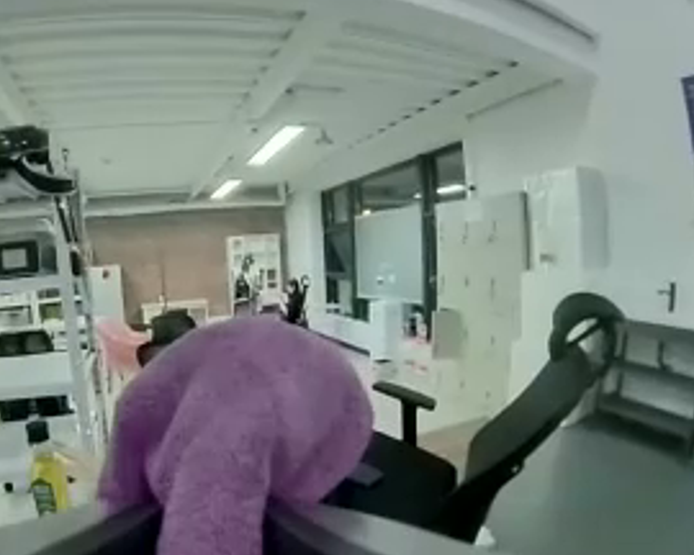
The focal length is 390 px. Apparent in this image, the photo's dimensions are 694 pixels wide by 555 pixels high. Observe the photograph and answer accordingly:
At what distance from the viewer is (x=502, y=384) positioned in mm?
3023

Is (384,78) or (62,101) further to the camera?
(384,78)

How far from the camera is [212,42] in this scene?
2.259 metres

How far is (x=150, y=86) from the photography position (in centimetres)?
260.7

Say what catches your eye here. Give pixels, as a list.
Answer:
- purple cloth [206,548]

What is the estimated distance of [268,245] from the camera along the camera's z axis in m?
6.055

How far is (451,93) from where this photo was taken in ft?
12.237

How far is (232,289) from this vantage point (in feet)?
19.591

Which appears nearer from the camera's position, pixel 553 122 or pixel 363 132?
pixel 553 122

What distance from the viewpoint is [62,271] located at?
114.0cm

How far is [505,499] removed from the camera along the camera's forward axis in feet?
5.857

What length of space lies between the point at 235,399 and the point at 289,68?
2.830 meters

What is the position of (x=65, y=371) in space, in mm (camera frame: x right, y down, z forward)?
(-1161, 395, 1305)

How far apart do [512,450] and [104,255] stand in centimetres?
587.5

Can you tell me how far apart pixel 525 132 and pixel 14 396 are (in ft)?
12.547

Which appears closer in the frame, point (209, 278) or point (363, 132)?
point (363, 132)

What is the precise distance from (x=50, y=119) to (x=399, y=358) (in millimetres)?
4387

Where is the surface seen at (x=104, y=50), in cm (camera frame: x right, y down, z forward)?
(-142.9, -152.5, 197.7)
